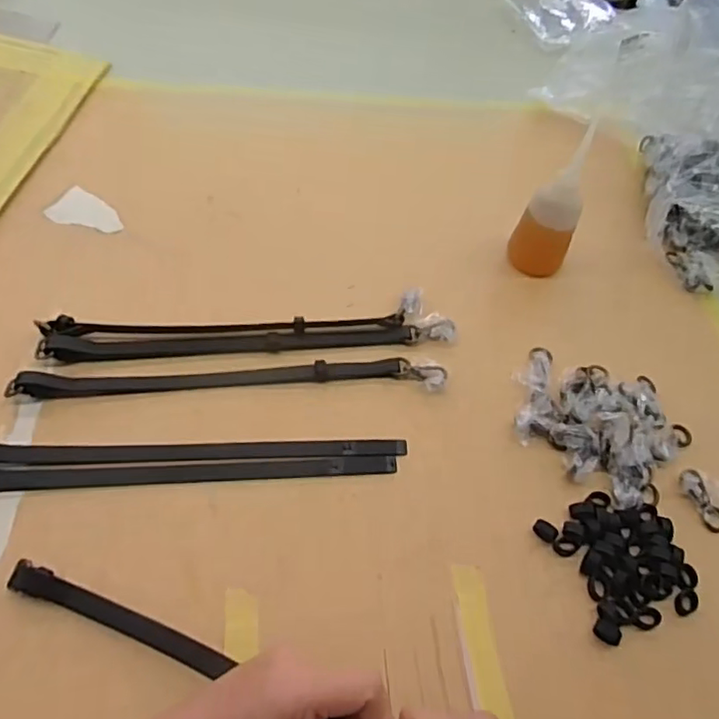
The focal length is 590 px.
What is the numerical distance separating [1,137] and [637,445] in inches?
30.70

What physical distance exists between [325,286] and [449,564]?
314 millimetres

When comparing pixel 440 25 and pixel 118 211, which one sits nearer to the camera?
pixel 118 211

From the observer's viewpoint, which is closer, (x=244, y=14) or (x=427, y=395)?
(x=427, y=395)

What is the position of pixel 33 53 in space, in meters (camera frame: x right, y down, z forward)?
(-0.427, -0.404, 0.806)

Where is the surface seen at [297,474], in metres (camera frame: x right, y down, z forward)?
(-0.052, 0.099, 0.515)

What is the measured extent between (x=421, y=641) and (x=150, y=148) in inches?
24.29

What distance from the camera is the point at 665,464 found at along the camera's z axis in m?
0.525

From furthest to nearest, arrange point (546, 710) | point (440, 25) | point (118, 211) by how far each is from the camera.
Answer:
point (440, 25), point (118, 211), point (546, 710)

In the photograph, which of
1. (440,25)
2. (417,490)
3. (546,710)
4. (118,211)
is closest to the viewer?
(546,710)

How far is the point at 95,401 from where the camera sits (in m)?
0.536

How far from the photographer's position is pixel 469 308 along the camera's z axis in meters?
0.631

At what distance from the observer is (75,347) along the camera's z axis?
56.0 centimetres

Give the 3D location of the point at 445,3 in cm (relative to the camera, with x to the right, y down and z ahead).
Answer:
(15.0, -61.4, 100.2)

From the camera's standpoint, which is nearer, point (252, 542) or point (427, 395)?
point (252, 542)

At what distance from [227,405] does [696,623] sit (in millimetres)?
432

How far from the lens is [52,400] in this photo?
52.9 centimetres

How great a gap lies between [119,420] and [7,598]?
0.499 feet

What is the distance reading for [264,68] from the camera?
3.383 feet

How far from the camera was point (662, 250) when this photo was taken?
68.5cm

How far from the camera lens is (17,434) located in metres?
0.512

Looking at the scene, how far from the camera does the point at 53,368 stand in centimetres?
54.7

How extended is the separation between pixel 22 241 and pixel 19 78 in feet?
0.974
